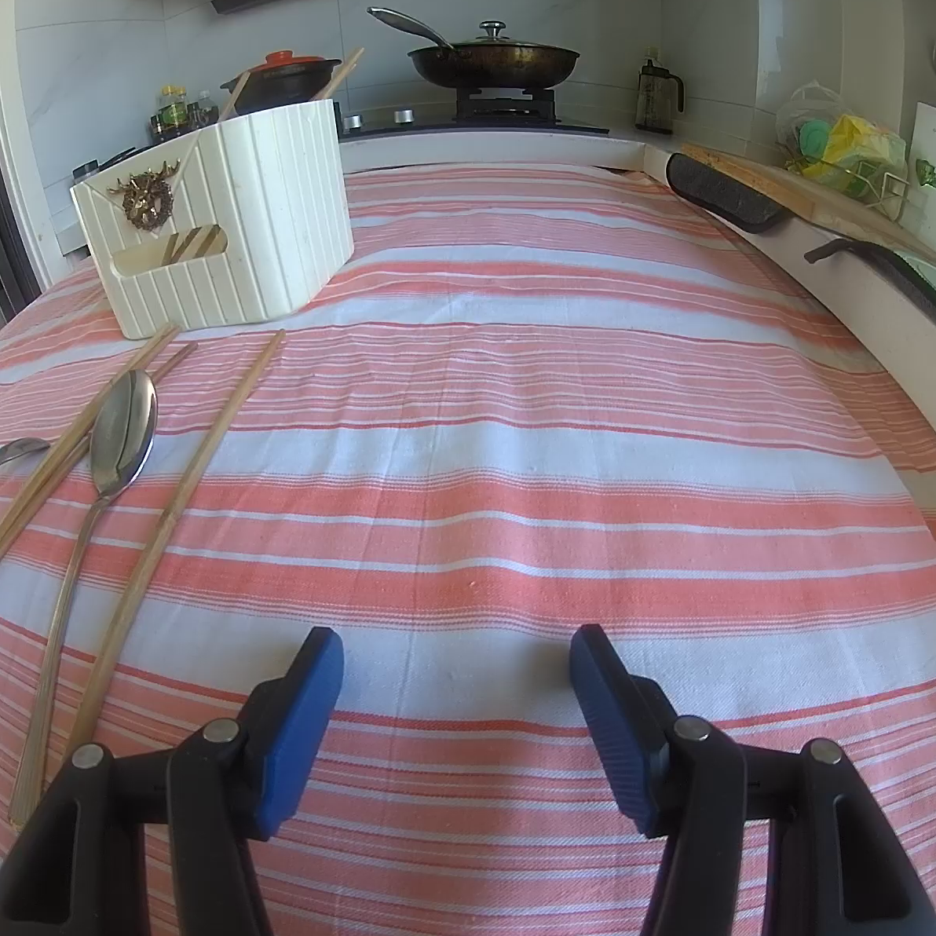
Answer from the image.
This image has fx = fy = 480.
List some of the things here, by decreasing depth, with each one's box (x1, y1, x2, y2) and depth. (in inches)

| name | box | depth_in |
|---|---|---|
| gas stove | [341, 90, 608, 139] | 25.6 |
| white utensil box | [71, 101, 353, 338] | 8.3 |
| metal spoon | [9, 370, 158, 827] | 6.9 |

